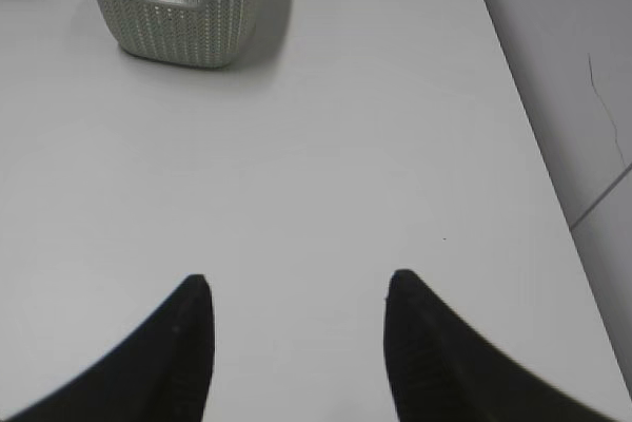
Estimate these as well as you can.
how far ahead along the gripper direction is the basket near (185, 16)
37.3 cm.
If I want the jaws centered on the basket vertically in the wrist view, how far up or down do I go?
3.4 cm up.
How far must I translate sideways so my jaws align with the basket?
9.4 cm left.
